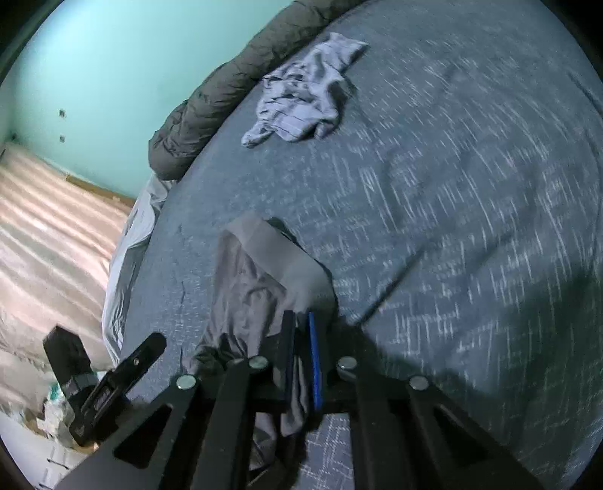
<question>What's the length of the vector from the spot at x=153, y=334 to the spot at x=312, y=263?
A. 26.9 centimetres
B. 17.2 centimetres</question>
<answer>B.</answer>
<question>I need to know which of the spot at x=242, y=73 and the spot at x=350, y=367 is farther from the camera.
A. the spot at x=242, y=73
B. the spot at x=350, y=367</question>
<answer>A.</answer>
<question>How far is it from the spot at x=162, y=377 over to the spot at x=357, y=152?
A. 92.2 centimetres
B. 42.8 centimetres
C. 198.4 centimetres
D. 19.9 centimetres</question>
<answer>B.</answer>
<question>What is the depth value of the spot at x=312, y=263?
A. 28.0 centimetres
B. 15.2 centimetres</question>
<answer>B.</answer>
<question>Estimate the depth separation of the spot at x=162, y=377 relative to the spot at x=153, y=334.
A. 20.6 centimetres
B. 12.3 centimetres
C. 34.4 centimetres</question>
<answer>B.</answer>
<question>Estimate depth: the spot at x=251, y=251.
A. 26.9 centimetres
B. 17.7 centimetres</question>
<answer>B.</answer>
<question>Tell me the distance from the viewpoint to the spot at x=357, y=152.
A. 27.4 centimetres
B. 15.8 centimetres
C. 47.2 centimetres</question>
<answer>B.</answer>
